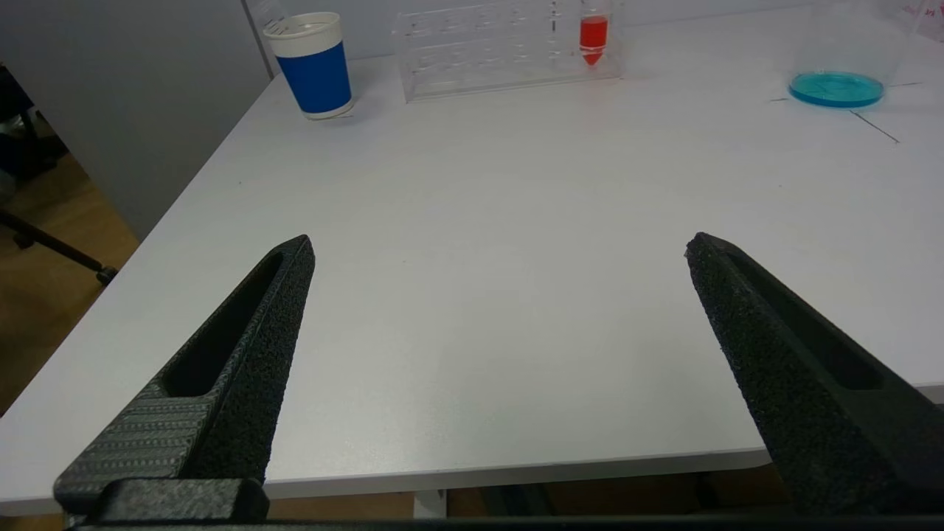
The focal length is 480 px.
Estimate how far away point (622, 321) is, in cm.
26.7
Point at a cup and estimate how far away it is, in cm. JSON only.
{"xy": [306, 39], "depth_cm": 47.5}
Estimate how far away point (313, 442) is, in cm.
23.5
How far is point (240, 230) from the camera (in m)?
0.383
